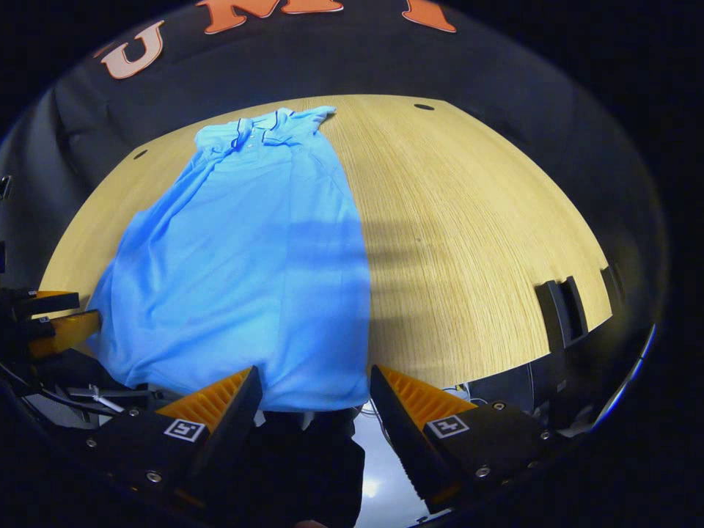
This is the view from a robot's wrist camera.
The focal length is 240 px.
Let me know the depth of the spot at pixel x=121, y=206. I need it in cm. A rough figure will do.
26
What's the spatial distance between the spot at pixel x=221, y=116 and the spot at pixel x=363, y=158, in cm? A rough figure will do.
56
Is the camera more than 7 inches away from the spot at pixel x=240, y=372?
No.
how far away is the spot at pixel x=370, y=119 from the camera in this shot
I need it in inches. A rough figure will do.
15
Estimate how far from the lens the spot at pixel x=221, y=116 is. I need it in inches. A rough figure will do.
20
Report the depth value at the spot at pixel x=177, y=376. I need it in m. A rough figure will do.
0.12
